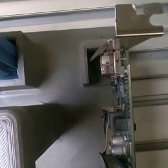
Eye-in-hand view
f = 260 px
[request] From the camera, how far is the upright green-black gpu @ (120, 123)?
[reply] Maybe 14.7 centimetres.
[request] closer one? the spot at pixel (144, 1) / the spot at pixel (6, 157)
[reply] The spot at pixel (6, 157), I think.
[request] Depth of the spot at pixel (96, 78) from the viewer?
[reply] About 18.9 centimetres.
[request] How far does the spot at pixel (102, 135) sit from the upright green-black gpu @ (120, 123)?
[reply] About 6.7 centimetres.
